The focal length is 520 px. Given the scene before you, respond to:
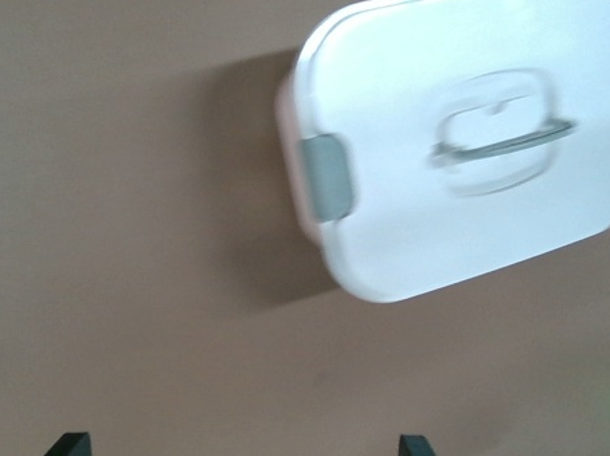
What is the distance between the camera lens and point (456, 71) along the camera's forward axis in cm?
42.8

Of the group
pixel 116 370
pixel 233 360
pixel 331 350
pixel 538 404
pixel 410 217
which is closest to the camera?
pixel 410 217

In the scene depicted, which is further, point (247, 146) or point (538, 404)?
point (538, 404)

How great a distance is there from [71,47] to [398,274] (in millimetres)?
352

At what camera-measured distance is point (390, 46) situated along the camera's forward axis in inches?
15.89

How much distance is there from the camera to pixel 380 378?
62.9 cm

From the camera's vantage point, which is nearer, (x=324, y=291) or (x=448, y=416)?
(x=324, y=291)

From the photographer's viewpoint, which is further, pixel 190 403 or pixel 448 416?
pixel 448 416

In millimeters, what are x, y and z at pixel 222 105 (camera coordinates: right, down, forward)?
(-82, -120, 519)

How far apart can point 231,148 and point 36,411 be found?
13.08 inches

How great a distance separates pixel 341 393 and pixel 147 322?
0.812 ft

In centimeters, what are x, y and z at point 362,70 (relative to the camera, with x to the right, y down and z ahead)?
(4.2, -11.7, 39.9)

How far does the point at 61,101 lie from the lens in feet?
1.540

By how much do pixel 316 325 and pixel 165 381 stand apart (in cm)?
17.7

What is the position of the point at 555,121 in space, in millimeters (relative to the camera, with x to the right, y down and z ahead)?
(215, -91, 466)

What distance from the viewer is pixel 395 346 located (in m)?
0.628

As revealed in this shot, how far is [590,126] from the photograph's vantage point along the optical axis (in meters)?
0.481

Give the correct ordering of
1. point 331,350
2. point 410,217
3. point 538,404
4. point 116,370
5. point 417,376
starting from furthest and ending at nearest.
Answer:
point 538,404 → point 417,376 → point 331,350 → point 116,370 → point 410,217

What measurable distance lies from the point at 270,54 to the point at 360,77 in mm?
160

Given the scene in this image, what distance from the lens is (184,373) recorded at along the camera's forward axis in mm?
546

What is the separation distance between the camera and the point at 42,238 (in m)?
0.480

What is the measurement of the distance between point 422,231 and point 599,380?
19.74 inches

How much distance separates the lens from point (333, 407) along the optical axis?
613 mm
